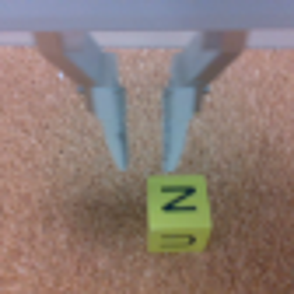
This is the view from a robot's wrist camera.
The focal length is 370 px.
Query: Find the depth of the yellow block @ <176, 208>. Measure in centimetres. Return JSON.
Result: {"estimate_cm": 20.9}
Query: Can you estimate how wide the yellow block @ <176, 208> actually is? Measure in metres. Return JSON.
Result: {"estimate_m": 0.033}
